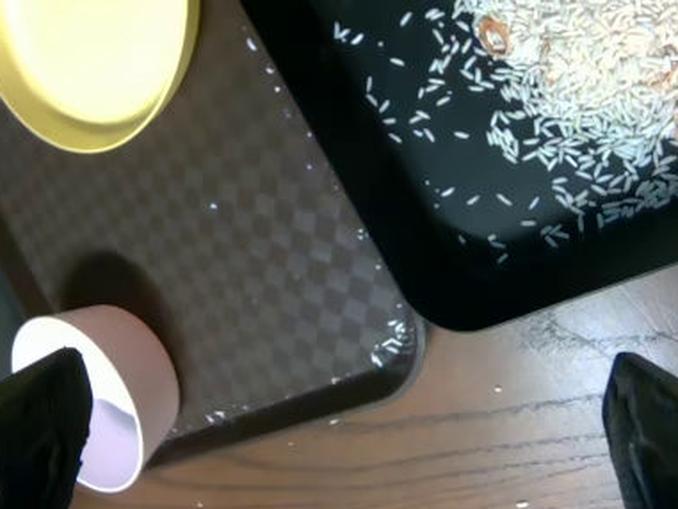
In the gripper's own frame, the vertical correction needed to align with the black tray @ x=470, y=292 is 2.9 in down.
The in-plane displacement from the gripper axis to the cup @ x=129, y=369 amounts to 4.9 in left and 6.4 in down.
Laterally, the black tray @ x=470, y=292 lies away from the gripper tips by 2.2 in right.
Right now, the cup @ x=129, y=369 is 11.0 in from the gripper tips.
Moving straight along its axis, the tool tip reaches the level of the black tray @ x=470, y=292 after 5.4 in.
